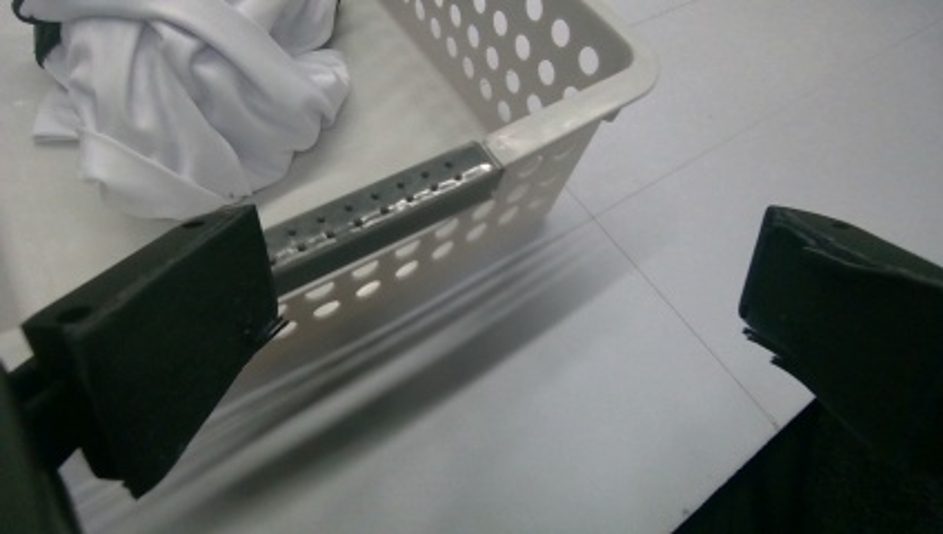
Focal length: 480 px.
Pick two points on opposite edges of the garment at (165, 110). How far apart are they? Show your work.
Actual size ≈ 12.5 cm
Endpoints: (41, 110), (339, 110)
Apparent size = 339 - 41 = 298 px
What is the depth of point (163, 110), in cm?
15.8
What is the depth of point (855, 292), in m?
0.07
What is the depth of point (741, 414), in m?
0.18
